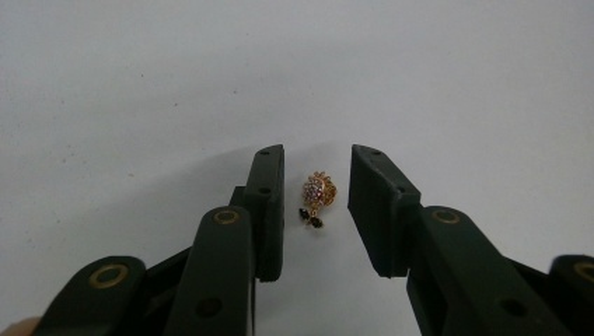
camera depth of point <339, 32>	15.0 centimetres
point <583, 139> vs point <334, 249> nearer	point <334, 249>
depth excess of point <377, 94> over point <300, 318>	3.1 centimetres
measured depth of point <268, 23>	14.2 centimetres
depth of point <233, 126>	12.7 centimetres
